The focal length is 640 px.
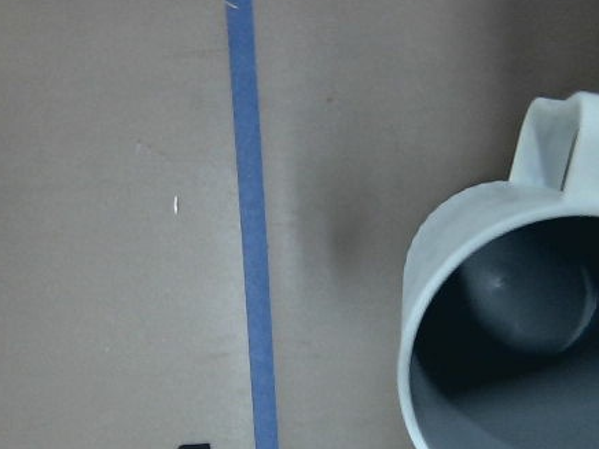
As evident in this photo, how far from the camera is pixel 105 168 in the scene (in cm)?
25.9

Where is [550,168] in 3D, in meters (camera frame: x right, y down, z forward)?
(0.085, -0.019, 0.212)

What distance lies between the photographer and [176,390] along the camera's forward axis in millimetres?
272

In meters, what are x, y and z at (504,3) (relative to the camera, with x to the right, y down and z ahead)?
(0.073, -0.078, 0.225)

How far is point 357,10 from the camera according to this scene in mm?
233

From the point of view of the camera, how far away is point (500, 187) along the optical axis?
221mm

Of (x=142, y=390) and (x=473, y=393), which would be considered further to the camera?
(x=142, y=390)

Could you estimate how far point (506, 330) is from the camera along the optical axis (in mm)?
243

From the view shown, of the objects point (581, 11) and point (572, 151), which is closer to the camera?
point (572, 151)

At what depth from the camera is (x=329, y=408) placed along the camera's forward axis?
26.4 centimetres

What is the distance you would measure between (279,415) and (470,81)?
6.11 inches

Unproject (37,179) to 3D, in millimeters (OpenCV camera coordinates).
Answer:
(-104, -18, 263)

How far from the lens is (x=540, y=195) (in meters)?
0.170

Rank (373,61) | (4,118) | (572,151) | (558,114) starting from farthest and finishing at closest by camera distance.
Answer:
(4,118) > (373,61) > (558,114) > (572,151)

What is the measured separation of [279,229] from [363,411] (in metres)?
0.084

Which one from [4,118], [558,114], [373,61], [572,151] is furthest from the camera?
[4,118]

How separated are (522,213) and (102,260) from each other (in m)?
0.180

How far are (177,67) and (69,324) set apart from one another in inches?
4.59

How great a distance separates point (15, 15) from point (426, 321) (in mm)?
196

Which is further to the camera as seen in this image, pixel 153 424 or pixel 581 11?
pixel 153 424

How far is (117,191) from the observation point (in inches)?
10.22

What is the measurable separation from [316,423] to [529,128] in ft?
0.481

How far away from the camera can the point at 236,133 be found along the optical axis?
9.78 inches
